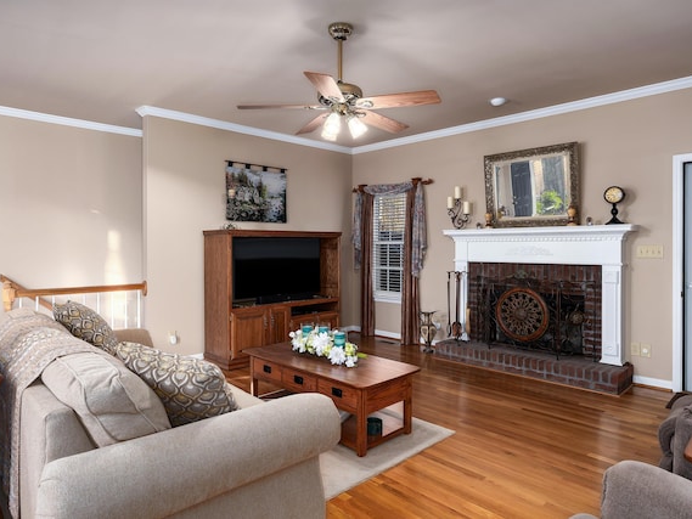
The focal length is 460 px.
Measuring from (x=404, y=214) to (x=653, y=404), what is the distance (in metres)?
3.56

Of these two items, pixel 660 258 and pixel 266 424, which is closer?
pixel 266 424

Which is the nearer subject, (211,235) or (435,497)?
(435,497)

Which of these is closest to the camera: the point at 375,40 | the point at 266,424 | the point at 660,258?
the point at 266,424

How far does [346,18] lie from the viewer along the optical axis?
114 inches

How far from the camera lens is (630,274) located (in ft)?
14.5

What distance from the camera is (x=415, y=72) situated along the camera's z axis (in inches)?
149

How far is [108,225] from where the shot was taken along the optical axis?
17.7 feet

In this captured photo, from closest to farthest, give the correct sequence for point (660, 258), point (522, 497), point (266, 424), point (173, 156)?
point (266, 424) → point (522, 497) → point (660, 258) → point (173, 156)

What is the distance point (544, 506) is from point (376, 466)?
930 millimetres

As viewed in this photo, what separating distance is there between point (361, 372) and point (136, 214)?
3892 mm

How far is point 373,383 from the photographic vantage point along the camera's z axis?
293 cm

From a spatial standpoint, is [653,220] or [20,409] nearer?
[20,409]

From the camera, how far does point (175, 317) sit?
5.05m

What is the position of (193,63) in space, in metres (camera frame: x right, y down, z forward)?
(-1.20, -1.54, 3.59)

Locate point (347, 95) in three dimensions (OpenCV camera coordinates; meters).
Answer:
(0.01, -1.04, 2.91)

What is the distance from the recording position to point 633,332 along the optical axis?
4.41m

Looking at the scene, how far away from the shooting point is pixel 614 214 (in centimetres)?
440

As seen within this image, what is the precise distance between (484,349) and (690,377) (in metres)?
1.80

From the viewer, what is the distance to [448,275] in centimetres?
579

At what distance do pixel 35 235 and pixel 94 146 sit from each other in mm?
1192

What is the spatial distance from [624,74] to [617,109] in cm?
63

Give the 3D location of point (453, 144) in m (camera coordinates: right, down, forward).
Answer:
(1.33, -1.43, 5.71)
